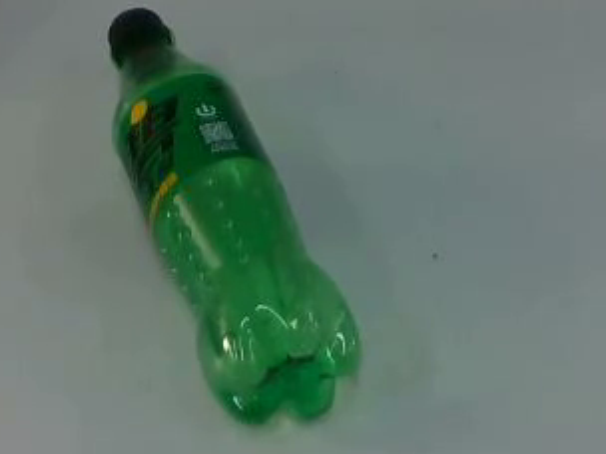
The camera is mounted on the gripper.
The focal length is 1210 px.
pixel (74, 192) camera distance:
56.8 cm.
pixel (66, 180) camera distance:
57.5 cm.
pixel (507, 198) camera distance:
55.0 cm.
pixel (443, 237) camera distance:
53.4 cm.
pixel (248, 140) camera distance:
50.4 cm.
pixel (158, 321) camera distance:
50.9 cm.
